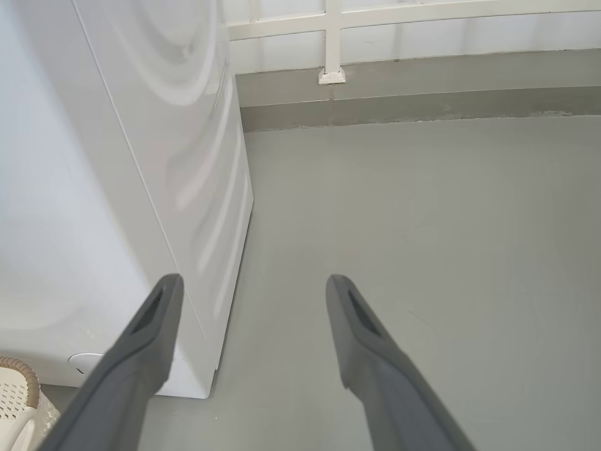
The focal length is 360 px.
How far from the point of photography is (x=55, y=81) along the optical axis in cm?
16.9

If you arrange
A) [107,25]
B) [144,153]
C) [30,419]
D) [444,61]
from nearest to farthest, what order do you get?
[107,25] → [144,153] → [30,419] → [444,61]

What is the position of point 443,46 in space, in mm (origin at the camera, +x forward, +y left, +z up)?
(1066, -393, 498)

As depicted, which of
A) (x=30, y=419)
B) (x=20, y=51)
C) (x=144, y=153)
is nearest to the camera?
(x=20, y=51)

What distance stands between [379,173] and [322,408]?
506 mm

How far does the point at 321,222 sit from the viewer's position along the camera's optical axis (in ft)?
2.277

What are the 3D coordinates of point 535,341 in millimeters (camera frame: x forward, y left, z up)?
(503, -296, -147)

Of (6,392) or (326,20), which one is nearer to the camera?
(6,392)

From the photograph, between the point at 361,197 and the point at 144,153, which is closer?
the point at 144,153

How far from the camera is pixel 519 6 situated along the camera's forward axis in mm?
896

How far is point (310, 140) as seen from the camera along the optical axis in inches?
36.34

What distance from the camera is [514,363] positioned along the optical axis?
0.481 m

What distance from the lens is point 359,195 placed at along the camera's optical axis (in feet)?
2.448

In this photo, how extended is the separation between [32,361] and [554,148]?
3.295ft

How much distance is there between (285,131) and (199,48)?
0.588m

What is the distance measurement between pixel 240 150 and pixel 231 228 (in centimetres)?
14.8

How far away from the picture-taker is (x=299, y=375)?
0.474 meters

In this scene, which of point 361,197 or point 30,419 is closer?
point 30,419

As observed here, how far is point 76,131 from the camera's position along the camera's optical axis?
0.613 feet

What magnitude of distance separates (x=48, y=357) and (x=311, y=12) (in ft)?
3.080

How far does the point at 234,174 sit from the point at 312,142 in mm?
400

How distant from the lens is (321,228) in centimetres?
68.2

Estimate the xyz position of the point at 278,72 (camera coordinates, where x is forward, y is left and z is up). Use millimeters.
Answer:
(1076, 67, 457)
